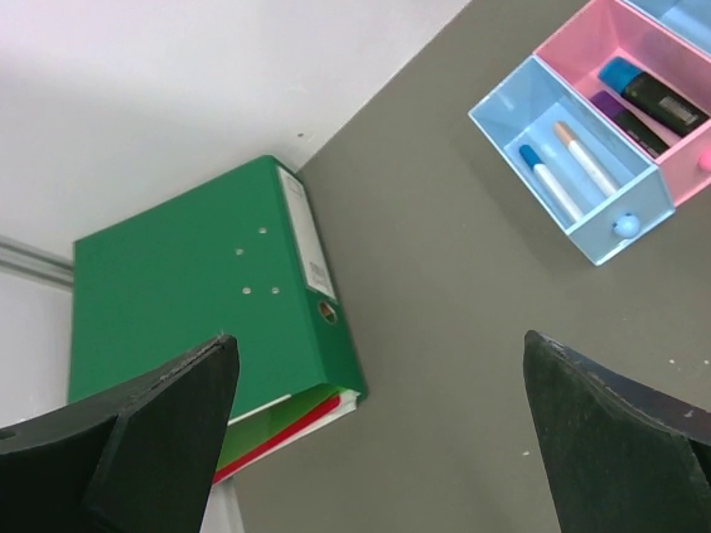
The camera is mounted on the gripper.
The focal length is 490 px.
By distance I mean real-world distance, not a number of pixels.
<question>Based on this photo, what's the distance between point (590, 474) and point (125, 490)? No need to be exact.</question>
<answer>9 cm</answer>
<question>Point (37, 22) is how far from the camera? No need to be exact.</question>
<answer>47 cm</answer>
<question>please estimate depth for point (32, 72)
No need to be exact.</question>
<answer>50 cm</answer>
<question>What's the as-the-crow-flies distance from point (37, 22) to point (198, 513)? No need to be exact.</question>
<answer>52 cm</answer>
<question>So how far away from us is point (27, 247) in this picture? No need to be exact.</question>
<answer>63 cm</answer>
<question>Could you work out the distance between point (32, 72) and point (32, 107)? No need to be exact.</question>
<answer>4 cm</answer>
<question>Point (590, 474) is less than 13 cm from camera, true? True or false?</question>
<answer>True</answer>
